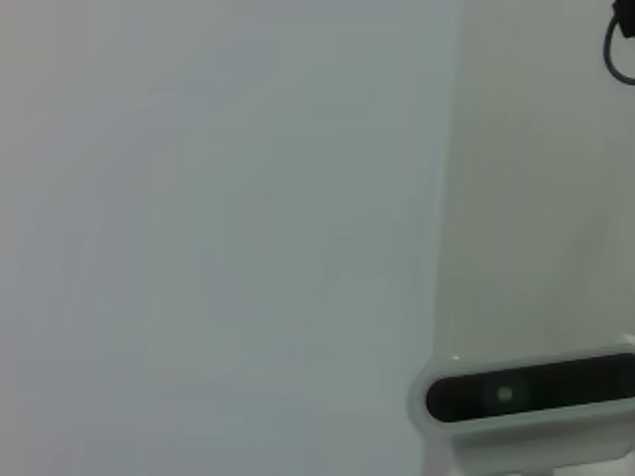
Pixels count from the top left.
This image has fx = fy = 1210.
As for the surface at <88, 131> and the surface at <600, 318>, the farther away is the surface at <600, 318>.
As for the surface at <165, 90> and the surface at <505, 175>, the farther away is the surface at <505, 175>.
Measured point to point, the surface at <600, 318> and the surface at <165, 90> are 40.3 inches apart.
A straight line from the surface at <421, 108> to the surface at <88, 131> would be 9.4 inches long.
